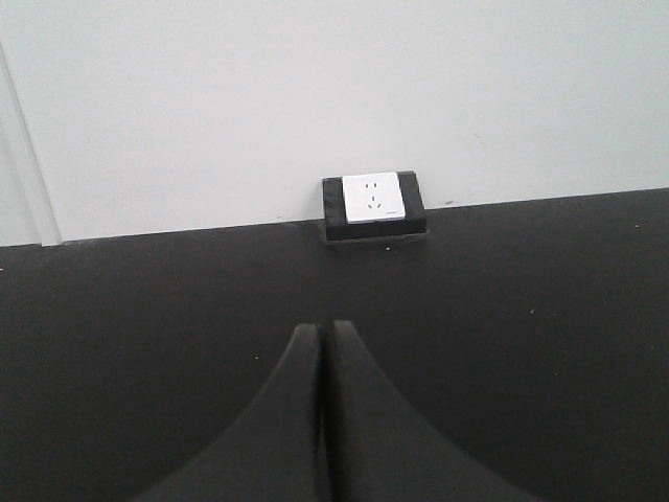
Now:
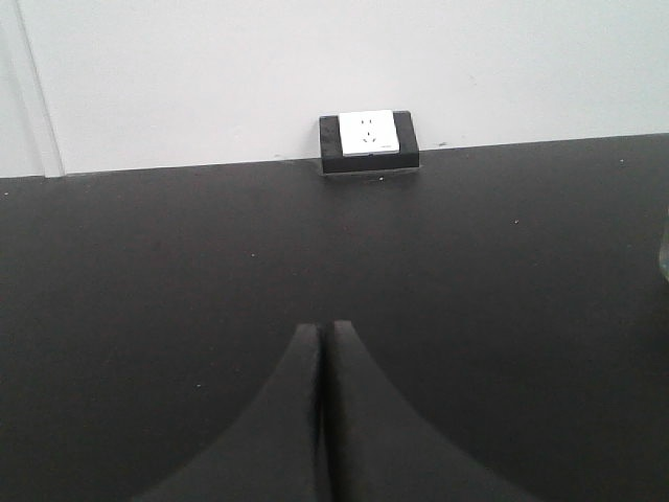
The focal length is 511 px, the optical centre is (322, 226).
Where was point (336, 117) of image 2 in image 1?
[339, 180]
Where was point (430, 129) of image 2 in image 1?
[436, 187]
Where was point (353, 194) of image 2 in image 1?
[359, 268]
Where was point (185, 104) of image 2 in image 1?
[184, 169]
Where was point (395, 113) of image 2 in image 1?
[400, 174]
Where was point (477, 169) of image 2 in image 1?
[486, 236]
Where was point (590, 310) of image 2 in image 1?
[617, 438]
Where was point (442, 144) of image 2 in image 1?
[449, 203]
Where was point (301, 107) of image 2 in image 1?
[303, 169]
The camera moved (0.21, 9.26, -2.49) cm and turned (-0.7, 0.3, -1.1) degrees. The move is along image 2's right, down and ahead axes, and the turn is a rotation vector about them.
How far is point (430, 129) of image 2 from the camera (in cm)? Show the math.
Same point in image 1: (436, 187)
Lens distortion: small
With the camera's turn undone = (436, 187) rotated by (0.7, -0.3, 1.1) degrees = (434, 183)
Disparity in y = 183 - 129 = 54 px
Pixels from centre = 183 - 226 = -43 px
Depth = (focal length * move down - pixels from centre * move ahead) / disparity = (511 * 9.26 - (-43) * (-2.49)) / 54 = (4731.86 - 107.07) / 54 = 4624.79 / 54 = 85.6 cm
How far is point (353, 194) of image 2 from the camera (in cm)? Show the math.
Same point in image 1: (359, 268)
Lens distortion: small
With the camera's turn undone = (359, 268) rotated by (0.7, -0.3, 1.1) degrees = (356, 262)
Disparity in y = 262 - 194 = 68 px
Pixels from centre = 262 - 226 = 36 px
Depth = (focal length * move down - pixels from centre * move ahead) / disparity = (511 * 9.26 - 36 * (-2.49)) / 68 = (4731.86 - (-89.64)) / 68 = 4821.5 / 68 = 70.9 cm
